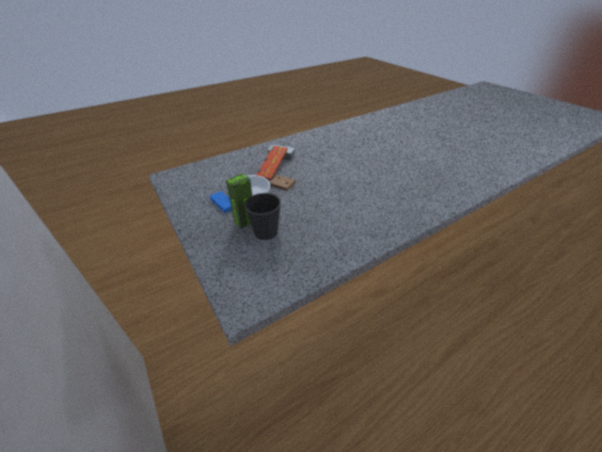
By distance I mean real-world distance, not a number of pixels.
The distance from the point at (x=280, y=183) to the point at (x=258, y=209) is 18.9 cm.
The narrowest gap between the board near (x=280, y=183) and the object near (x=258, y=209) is 15.4 cm.
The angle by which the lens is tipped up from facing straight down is 49 deg.
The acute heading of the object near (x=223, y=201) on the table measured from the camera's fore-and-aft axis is 39 deg.
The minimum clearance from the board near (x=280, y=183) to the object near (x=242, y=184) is 14.6 cm.
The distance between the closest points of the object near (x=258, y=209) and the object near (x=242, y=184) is 1.0 cm.
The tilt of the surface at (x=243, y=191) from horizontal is 90 deg.
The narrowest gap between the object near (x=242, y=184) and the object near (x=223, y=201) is 5.0 cm.
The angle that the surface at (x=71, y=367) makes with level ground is 90 deg.
